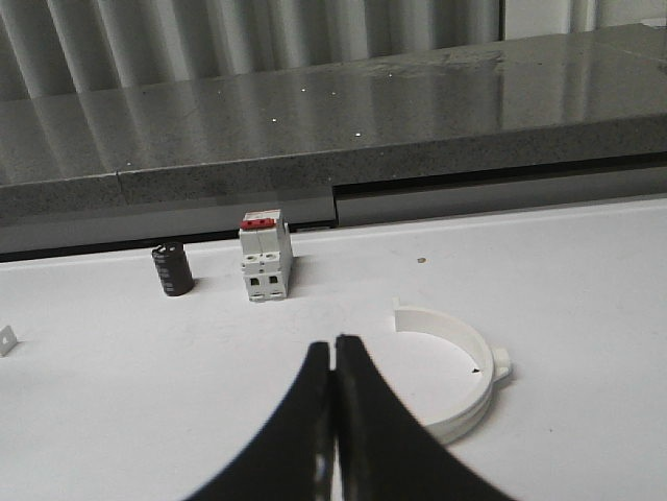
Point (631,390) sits 336 mm from the camera.
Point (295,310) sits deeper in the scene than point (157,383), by 64 mm.
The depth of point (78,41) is 1040 mm.
